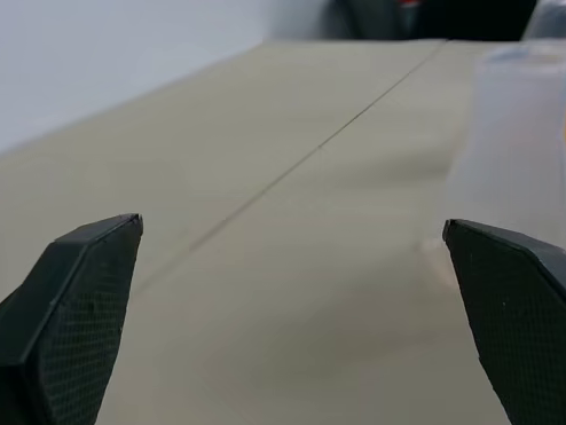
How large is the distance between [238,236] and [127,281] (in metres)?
0.240

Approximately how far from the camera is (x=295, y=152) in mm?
450

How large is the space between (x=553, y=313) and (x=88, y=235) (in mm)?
75

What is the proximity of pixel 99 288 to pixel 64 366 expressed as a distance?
0.048 ft

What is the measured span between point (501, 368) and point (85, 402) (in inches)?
2.77

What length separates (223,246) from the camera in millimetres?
322

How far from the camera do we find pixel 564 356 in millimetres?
66

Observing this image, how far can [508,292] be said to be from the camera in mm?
80

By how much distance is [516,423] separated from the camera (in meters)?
0.077

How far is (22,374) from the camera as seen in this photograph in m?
0.054

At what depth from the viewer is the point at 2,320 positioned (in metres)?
0.059

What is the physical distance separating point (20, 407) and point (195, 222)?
11.68 inches

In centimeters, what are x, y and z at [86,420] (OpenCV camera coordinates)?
(-3.1, 3.3, 7.0)

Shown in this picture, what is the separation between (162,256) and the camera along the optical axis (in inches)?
12.49

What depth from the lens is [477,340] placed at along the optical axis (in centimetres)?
9.0

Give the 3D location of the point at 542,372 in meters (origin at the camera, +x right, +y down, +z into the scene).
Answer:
(0.040, 0.025, 0.070)

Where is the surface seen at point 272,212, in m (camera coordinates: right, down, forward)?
(-0.009, 0.000, 0.355)
